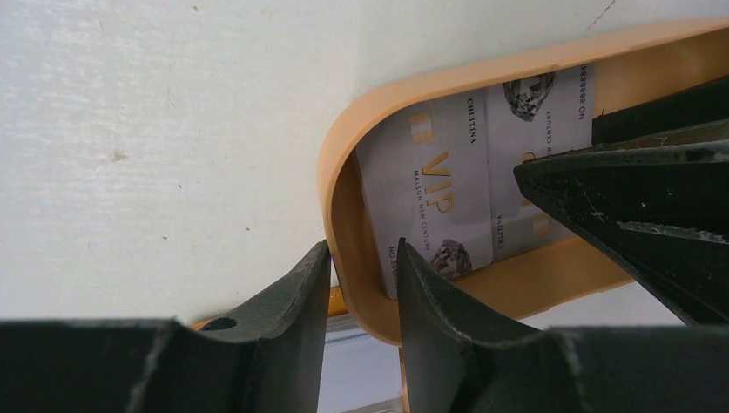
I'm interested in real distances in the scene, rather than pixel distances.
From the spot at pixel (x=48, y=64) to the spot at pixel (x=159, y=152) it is 4 cm.
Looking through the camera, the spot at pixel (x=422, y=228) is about 16 cm away.
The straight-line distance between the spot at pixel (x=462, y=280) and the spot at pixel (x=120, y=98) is 16 cm.
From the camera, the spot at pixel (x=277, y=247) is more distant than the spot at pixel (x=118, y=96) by 4 cm.
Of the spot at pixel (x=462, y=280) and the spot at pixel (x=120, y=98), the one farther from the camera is the spot at pixel (x=462, y=280).
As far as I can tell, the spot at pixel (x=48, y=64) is 12 cm from the camera.
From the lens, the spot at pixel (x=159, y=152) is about 14 cm away.
